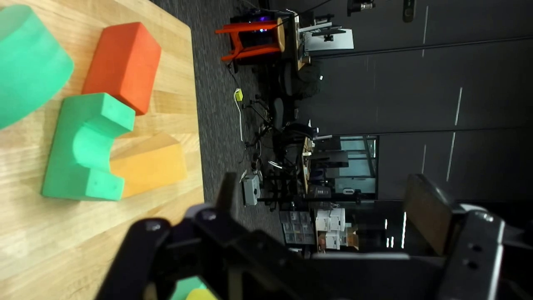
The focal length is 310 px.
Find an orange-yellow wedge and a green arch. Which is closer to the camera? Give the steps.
Orange-yellow wedge: at (152, 166), depth ~ 28.3 cm
Green arch: at (79, 154), depth ~ 21.1 cm
Depths: 21.1 < 28.3
Closer to the camera: green arch
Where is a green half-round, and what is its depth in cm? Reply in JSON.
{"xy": [29, 67], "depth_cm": 16.2}
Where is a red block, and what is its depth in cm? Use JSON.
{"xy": [125, 67], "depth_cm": 24.2}
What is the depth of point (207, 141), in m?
2.822
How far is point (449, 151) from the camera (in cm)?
484.8
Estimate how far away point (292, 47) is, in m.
3.493
